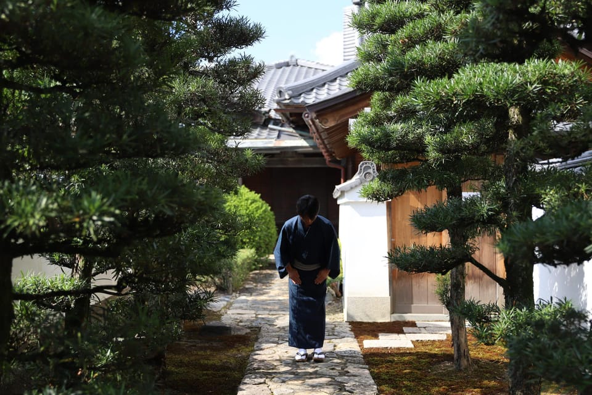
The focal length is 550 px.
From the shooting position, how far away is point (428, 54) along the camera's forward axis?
4523mm

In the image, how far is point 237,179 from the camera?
6.99 meters

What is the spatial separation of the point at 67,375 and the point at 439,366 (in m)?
4.33

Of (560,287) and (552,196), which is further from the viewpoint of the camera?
(560,287)

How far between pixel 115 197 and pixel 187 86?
410 cm

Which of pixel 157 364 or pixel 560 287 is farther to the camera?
pixel 560 287

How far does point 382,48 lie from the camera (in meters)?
6.03

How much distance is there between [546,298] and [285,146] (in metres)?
8.05

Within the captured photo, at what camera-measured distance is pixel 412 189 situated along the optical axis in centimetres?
560

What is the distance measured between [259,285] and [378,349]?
6216 mm

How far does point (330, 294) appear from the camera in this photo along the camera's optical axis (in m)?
10.4

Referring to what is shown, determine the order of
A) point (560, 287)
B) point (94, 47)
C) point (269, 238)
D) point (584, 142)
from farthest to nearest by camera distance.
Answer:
point (269, 238) > point (560, 287) > point (584, 142) > point (94, 47)

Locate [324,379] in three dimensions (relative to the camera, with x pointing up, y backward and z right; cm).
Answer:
(-181, -545, 29)

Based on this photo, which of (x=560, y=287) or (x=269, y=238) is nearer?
(x=560, y=287)

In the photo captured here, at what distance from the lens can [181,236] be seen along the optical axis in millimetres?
3348

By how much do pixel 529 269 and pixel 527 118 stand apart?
101 cm

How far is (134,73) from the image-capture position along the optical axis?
9.69ft

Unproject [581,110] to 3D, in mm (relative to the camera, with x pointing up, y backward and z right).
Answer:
(494, -3121, 1627)

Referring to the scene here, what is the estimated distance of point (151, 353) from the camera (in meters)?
3.52

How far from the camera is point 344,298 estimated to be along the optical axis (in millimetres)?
8695

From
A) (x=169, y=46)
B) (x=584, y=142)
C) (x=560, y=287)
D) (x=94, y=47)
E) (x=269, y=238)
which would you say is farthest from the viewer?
(x=269, y=238)

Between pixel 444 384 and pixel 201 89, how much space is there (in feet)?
13.0

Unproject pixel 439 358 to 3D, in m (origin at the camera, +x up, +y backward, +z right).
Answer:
(-1.85, -6.27, 1.64)
